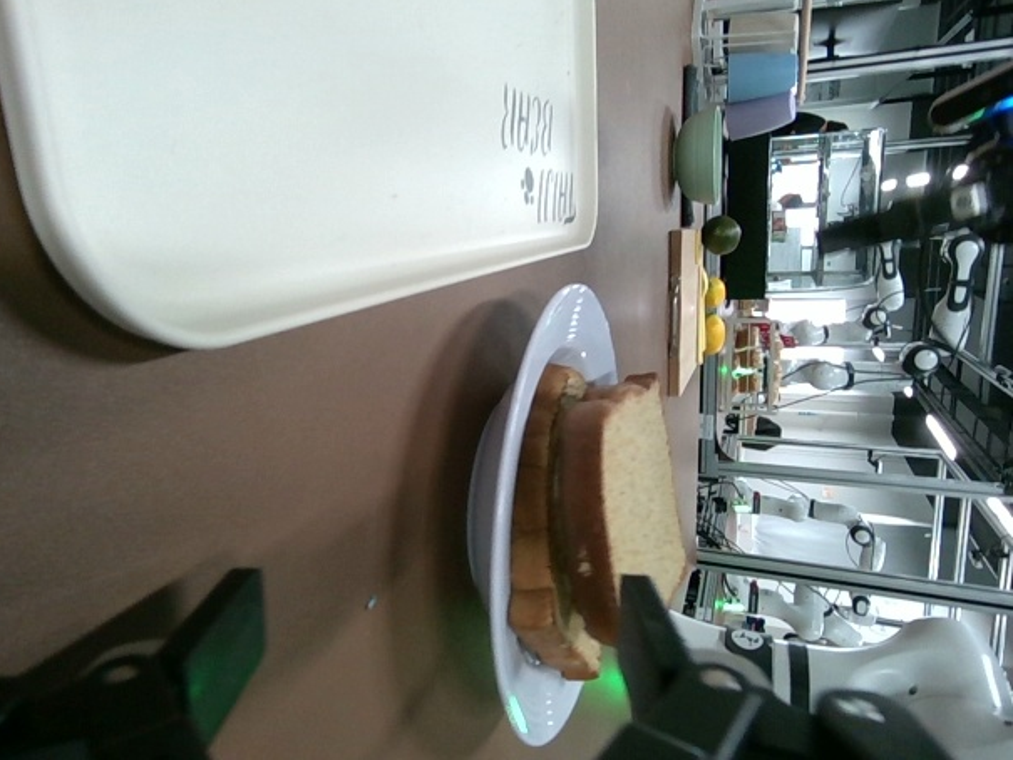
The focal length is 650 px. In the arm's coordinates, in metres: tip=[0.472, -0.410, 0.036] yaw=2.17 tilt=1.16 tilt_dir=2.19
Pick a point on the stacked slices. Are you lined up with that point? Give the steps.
Stacked slices: pixel (601, 524)
Where the gripper would land if it went straight down: (300, 585)
Error right in the picture ≈ 0.102 m
Error up in the picture ≈ -0.007 m, after correcting for the viewing angle (in raw pixels, the point is above the landing spot)
Picture right, in the arm's axes = (cos(yaw), sin(yaw)) = (cos(2.17), sin(2.17)) = (-0.564, 0.826)
Picture up, in the arm's axes = (-sin(yaw), cos(yaw)) = (-0.826, -0.564)
Move = error right · picture right + error up · picture up = 0.102 · (-0.564, 0.826) + (-0.007) · (-0.826, -0.564) = (-0.052, 0.088) m
Target = tip + move = (0.472, -0.410) + (-0.052, 0.088) = (0.420, -0.322) m
Distance to move = √((-0.052)² + 0.088²) = 0.102 m
Lined up (within 0.02 m)? 0.102 ≥ 0.02, so no
